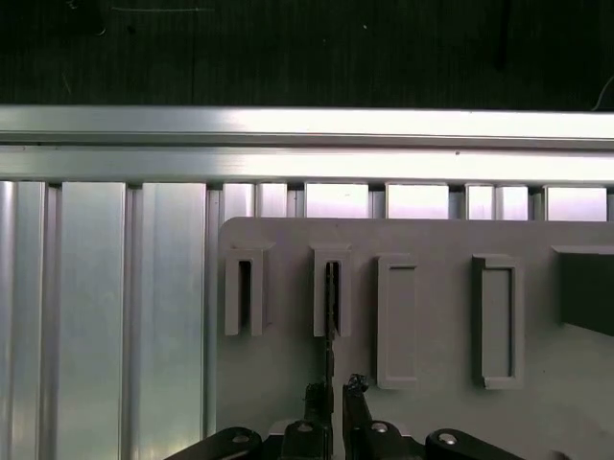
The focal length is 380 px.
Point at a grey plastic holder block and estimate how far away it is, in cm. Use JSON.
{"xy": [500, 275], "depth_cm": 17.0}
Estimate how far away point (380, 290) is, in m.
0.168
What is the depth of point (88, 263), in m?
0.183
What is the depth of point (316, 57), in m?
1.013
